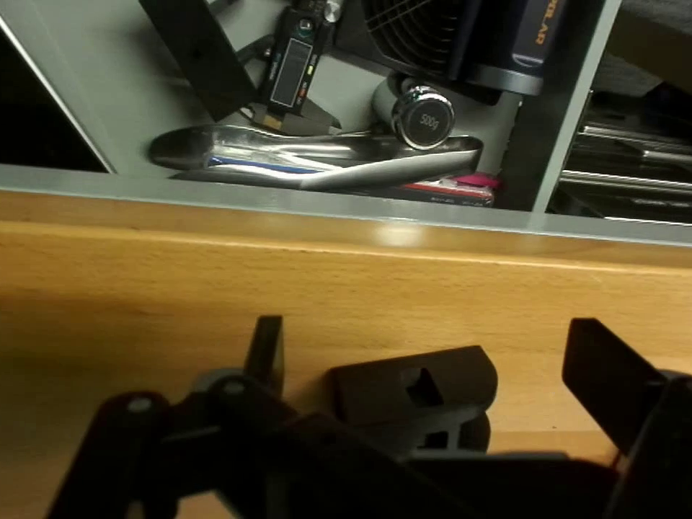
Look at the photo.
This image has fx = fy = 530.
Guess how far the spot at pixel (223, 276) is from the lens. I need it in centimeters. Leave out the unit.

24.0

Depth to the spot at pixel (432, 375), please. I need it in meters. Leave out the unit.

0.277

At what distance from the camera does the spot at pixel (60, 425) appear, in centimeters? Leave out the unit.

25.8

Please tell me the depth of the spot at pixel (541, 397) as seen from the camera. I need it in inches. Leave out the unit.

12.7

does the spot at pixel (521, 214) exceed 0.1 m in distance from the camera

yes

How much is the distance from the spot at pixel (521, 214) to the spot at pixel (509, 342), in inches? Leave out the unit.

3.5

